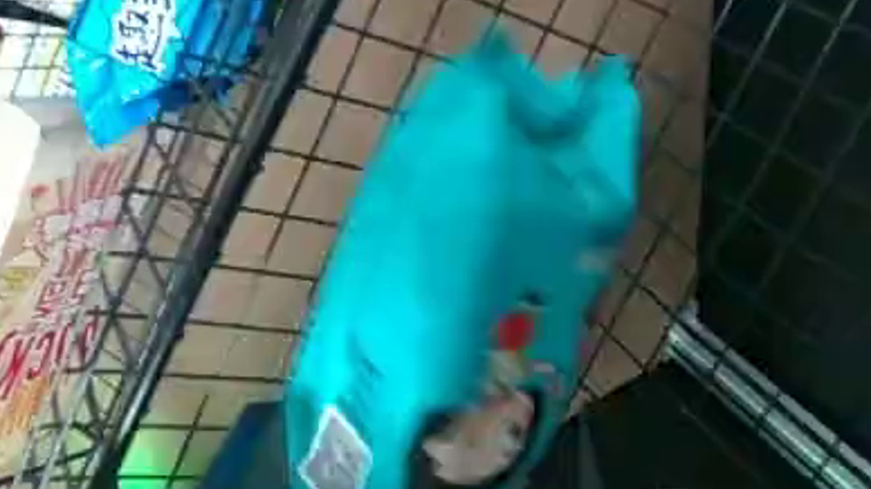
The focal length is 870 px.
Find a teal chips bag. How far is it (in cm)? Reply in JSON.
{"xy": [468, 261], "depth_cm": 13.2}
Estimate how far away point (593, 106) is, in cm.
14.9
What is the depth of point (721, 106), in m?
0.814
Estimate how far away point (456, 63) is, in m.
0.147
